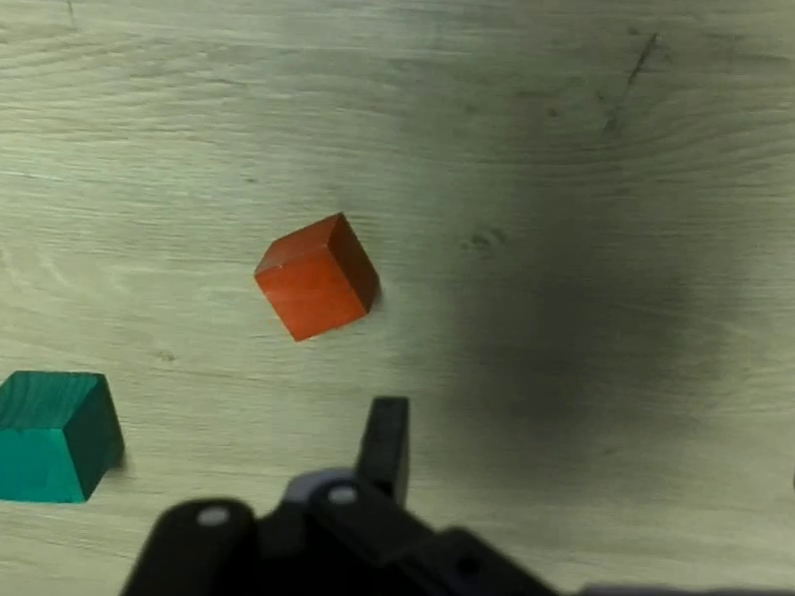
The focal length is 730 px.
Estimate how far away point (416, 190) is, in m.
0.344
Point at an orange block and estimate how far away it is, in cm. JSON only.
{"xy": [316, 276], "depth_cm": 32.2}
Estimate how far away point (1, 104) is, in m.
0.328
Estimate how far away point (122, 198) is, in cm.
35.1
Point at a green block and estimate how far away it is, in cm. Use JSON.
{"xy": [45, 437], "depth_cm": 36.6}
